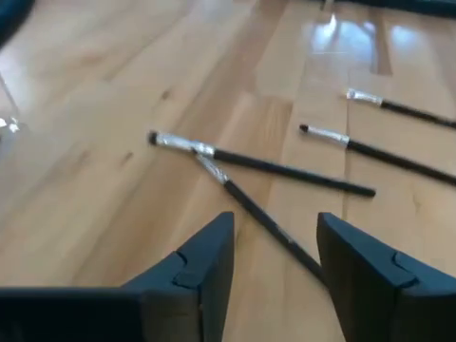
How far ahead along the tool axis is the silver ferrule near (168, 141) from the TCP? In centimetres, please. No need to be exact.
About 11 centimetres.
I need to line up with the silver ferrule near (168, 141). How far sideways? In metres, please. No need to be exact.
Looks like 0.07 metres to the left.
